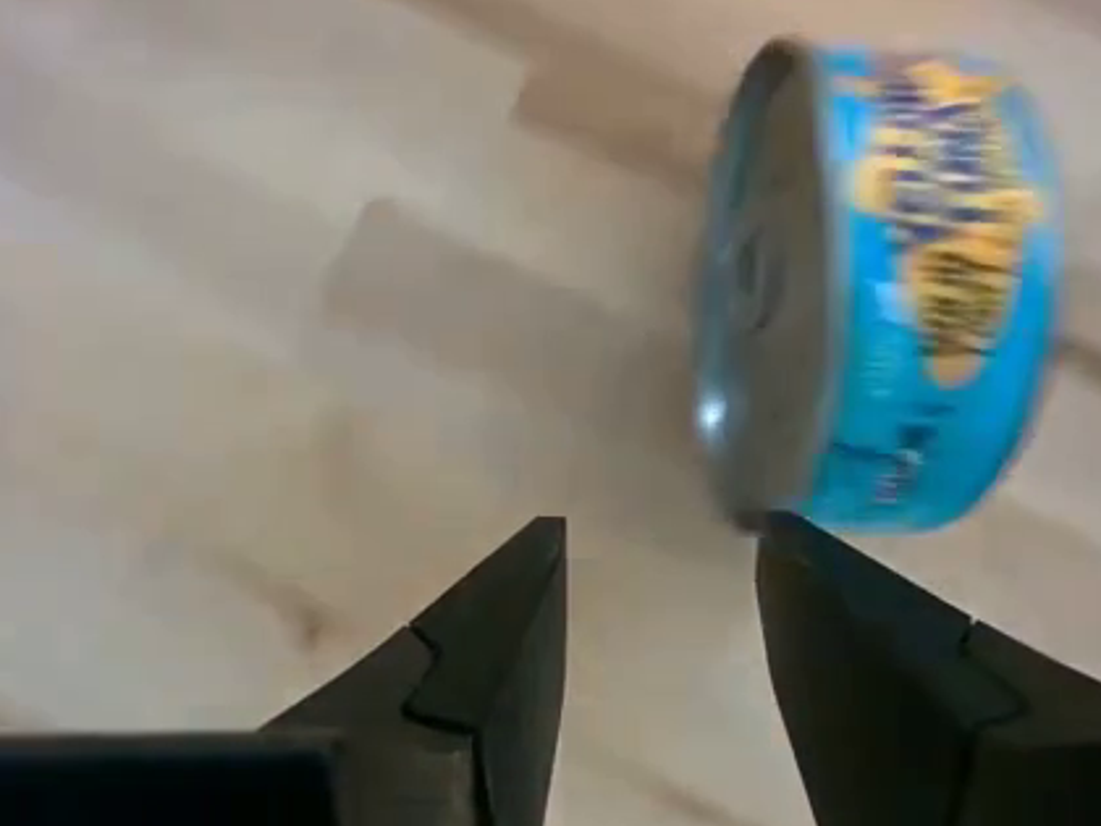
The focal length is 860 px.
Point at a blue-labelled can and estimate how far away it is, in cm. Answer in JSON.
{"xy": [884, 226], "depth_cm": 11.9}
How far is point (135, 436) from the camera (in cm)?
18.8
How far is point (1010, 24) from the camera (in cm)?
20.3
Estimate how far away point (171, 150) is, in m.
0.189
